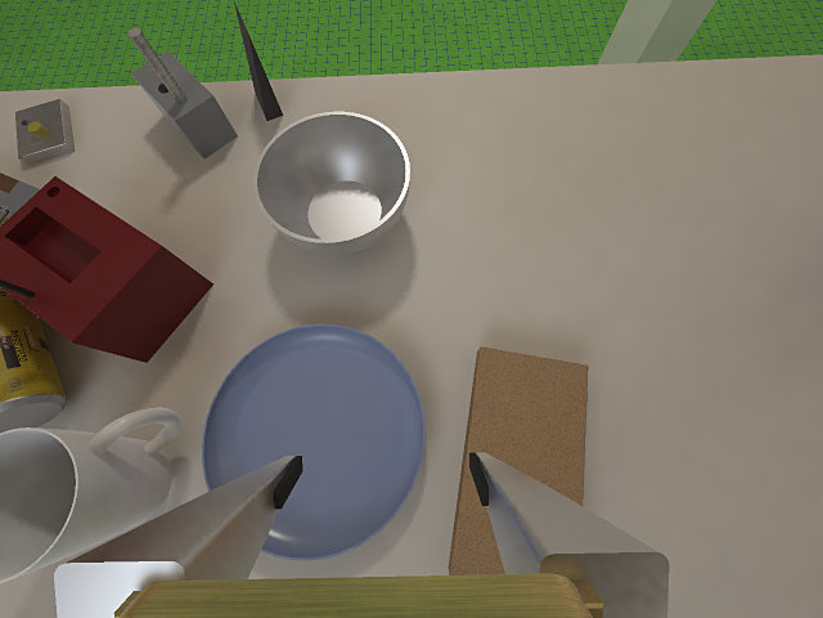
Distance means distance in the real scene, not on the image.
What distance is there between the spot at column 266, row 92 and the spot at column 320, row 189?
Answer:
11cm
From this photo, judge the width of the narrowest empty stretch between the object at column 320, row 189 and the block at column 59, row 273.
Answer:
7cm
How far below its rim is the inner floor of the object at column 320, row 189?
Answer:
5cm
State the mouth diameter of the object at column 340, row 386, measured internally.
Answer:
16cm
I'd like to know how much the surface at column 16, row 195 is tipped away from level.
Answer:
25°
